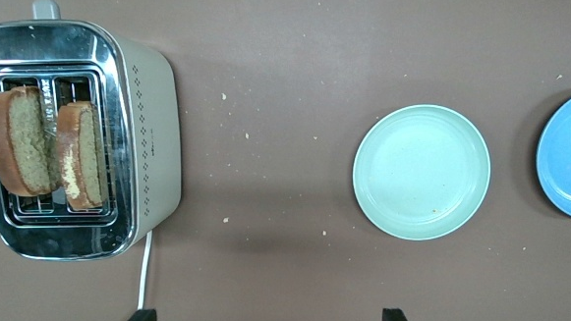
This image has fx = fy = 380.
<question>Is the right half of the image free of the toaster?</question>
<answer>Yes.</answer>
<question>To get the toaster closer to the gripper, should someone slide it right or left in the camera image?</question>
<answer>Right.</answer>
